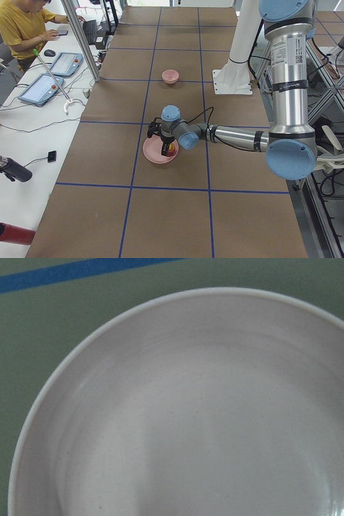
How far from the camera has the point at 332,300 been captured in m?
0.204

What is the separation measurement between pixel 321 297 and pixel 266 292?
48mm

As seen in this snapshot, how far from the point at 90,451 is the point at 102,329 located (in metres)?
0.063

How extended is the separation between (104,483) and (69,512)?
23 millimetres

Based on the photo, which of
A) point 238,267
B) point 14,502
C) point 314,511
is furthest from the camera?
point 238,267

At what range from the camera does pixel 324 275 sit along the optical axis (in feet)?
0.673

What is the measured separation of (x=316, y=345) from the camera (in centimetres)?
18.2

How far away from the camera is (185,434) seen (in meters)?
0.186

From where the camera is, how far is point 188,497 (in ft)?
0.597

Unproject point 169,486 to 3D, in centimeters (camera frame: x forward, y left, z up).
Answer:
(18.2, 0.1, -5.2)

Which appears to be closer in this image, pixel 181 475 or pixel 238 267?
pixel 181 475

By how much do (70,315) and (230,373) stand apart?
93 mm

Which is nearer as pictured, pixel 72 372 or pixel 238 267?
pixel 72 372

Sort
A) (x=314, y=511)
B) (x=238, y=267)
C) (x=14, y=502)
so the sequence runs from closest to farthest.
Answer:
(x=14, y=502) → (x=314, y=511) → (x=238, y=267)

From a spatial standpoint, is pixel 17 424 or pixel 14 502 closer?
pixel 14 502

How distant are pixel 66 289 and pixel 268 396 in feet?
0.409

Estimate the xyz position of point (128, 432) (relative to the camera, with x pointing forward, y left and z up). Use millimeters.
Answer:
(185, 23, -24)

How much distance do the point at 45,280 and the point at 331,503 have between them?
19.4 cm

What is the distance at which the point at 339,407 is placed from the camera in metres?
0.186

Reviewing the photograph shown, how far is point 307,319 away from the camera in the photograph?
6.97 inches

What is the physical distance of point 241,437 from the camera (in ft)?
0.612

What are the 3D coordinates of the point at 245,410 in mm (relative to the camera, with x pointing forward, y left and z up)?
(188, -38, -12)

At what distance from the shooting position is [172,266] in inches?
8.01
